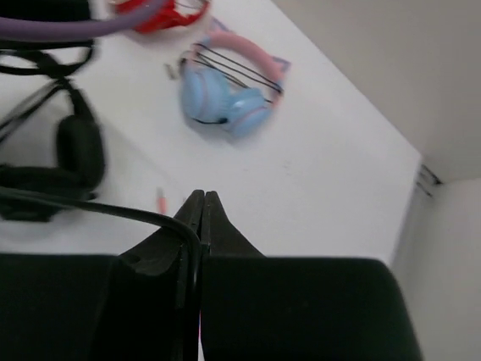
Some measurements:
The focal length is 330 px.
Which half of a non-mirrored copy of this photo contains the earcup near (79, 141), left or right?
A: left
B: right
A
In normalised coordinates running from -1 at the right edge to +1 at the left edge, is the black headphones's horizontal coordinate positive or negative?
A: positive
B: negative
A
